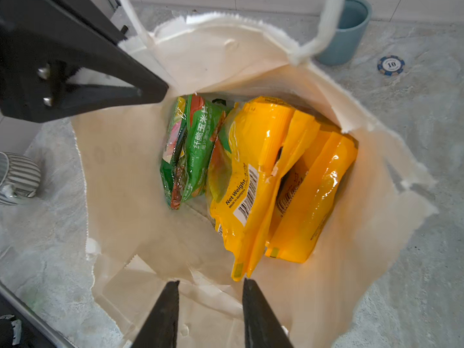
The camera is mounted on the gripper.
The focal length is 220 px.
distance from fingertips to the crinkly green packet at (189, 148) ... 0.179 meters.
side shift to align with the yellow packet at (250, 177) ... 0.034 meters right.
jaw tips to the yellow packet at (250, 177) forward along the tool axis ... 0.093 meters.
